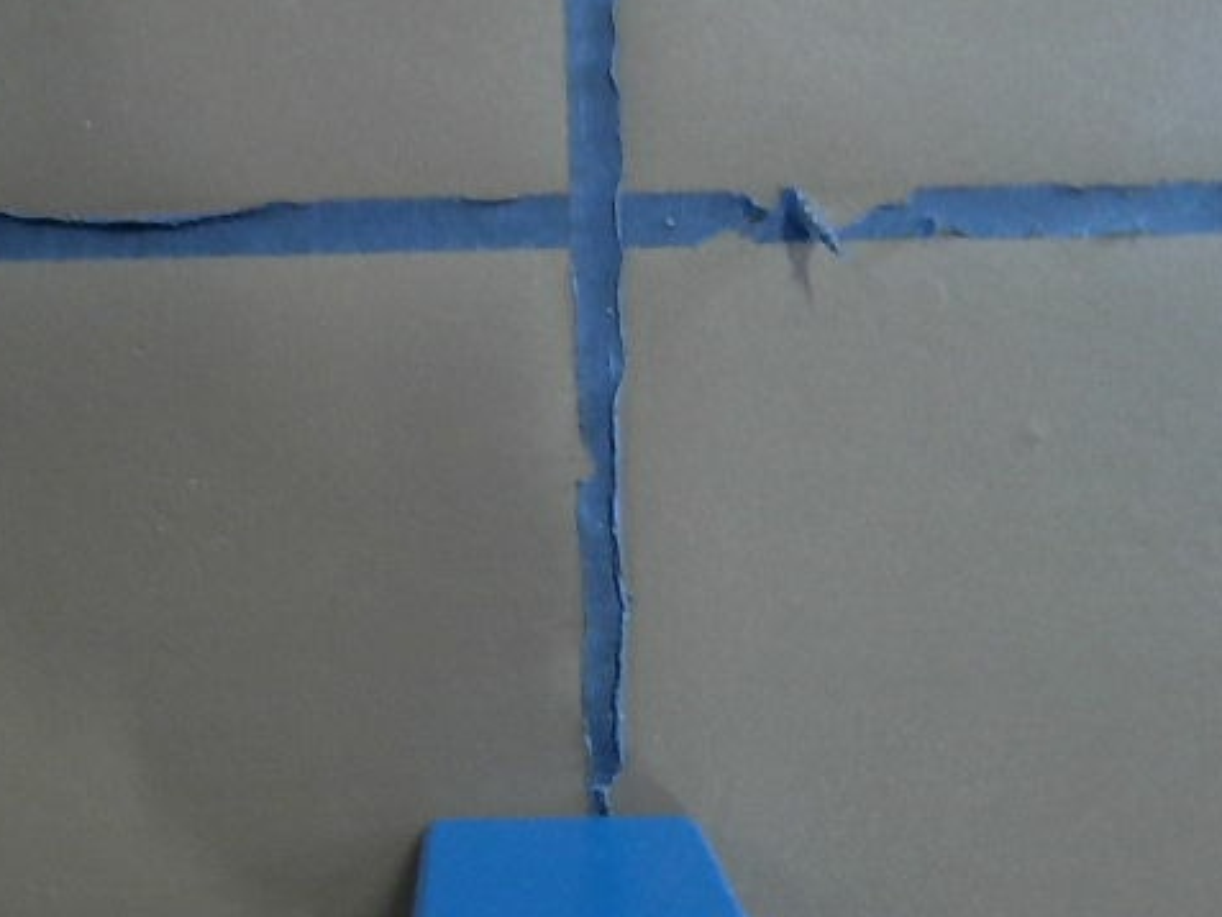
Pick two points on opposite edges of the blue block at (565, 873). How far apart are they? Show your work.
Physical size ≈ 4.9 cm
Opposite edges: (421, 873), (723, 873)
Apparent size = 723 - 421 = 302 px
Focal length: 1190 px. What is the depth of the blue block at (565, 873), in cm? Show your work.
Distance = focal length · physical size / apparent size = 1190 · 4.9 / 302 = 19.3 cm
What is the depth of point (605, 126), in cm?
21.5
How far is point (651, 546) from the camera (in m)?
0.219
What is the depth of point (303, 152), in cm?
21.4
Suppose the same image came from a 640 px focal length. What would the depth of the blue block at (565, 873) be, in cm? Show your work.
Distance = focal length · physical size / apparent size = 640 · 4.9 / 302 = 10.4 cm
